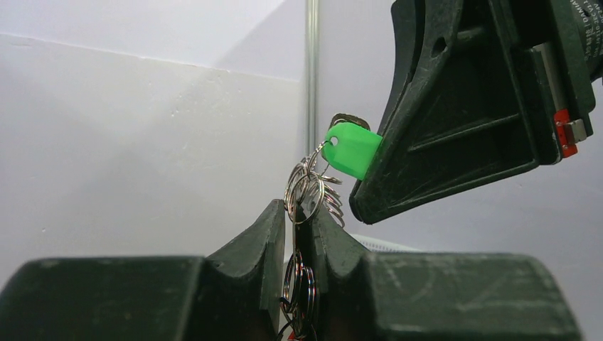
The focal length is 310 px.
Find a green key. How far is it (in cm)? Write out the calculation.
Position in the image: (348, 153)
Opposite edges: (339, 169), (359, 126)
Span in the image = sqrt((359 - 339)^2 + (169 - 126)^2) = 47 px
Physical span: about 2.1 cm
Distance from the camera = focal length * physical span / span in the image = 310 * 2.1 / 47 = 13.9 cm
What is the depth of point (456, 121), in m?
0.14
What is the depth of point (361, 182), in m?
0.14
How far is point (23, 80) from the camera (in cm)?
53.4
